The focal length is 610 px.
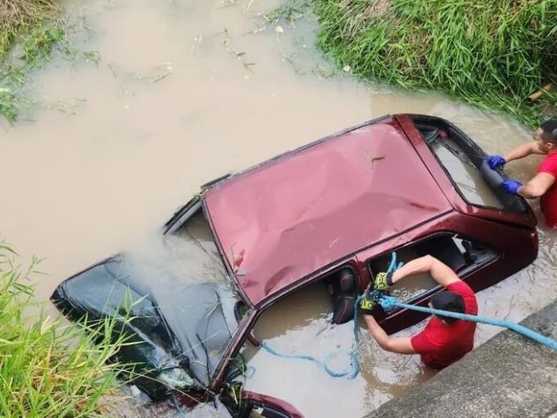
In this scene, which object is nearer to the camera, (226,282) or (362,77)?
(226,282)

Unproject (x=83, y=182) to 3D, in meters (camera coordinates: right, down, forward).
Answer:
(-1.88, -0.25, 5.93)

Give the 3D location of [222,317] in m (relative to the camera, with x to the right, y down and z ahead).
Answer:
(-0.40, 0.76, 4.35)

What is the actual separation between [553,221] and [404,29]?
247 centimetres

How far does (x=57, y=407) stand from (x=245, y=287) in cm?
141

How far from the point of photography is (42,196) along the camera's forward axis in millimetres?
5830

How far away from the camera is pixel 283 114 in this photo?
6387mm

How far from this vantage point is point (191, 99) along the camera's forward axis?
21.3 ft

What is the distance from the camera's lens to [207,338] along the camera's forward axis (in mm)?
4318

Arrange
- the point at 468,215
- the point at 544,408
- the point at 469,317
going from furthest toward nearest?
the point at 468,215, the point at 469,317, the point at 544,408

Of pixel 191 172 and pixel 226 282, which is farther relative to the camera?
pixel 191 172

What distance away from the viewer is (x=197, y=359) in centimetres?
428

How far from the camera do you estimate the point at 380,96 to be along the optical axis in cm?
654

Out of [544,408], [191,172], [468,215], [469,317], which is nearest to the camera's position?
[544,408]

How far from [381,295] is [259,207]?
3.52 ft

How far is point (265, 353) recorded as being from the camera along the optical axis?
4645mm

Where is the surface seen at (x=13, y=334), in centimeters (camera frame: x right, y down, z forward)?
(-154, 73, 359)

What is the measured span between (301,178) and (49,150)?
295cm

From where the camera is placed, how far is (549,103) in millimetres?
6211

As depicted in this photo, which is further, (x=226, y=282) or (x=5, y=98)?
(x=5, y=98)

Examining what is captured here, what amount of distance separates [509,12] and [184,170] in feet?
11.7

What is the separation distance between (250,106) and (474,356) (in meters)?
3.76

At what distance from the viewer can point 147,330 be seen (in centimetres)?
437
